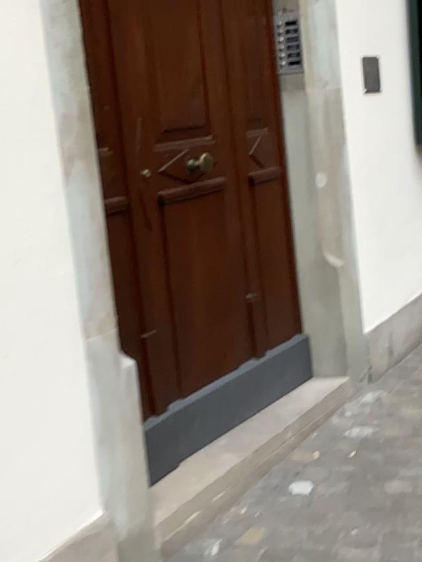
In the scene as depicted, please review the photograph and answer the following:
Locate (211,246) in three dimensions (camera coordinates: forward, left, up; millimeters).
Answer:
(3443, -2, 112)

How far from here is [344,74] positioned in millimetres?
3957

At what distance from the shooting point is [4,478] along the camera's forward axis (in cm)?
226

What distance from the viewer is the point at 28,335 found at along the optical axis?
2.36 metres

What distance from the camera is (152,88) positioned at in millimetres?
3131

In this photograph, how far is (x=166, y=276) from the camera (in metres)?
3.19

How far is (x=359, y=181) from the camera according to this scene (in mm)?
4030

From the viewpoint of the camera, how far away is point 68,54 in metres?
2.48

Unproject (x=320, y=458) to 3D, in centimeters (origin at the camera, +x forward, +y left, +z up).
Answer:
(333, -34, -55)

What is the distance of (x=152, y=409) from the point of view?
9.95 feet

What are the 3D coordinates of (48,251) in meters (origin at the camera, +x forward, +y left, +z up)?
(2.44, 0.37, 0.07)

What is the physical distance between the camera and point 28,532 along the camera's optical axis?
92.8 inches
